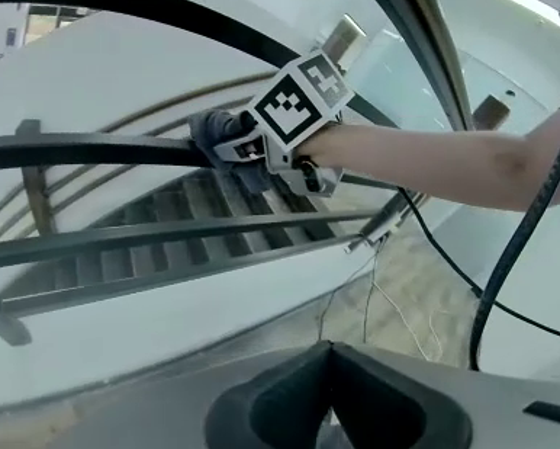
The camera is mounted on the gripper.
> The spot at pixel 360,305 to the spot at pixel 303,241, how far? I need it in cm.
60.9
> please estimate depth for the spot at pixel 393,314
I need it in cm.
113.6
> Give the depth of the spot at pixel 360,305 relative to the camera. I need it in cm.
107.1
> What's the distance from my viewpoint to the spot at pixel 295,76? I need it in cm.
18.0
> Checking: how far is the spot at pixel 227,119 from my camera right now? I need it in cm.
28.0
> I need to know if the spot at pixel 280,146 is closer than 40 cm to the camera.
yes
